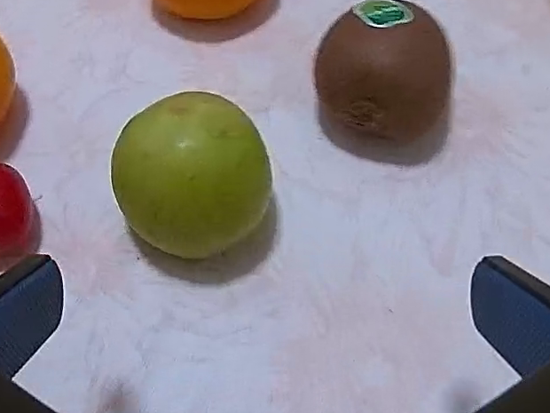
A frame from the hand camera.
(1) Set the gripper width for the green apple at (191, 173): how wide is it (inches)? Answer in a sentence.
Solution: The real-world width of the green apple at (191, 173) is close to 2.0in.
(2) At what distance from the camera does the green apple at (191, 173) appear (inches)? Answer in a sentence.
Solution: The depth at the green apple at (191, 173) is 7.8in.
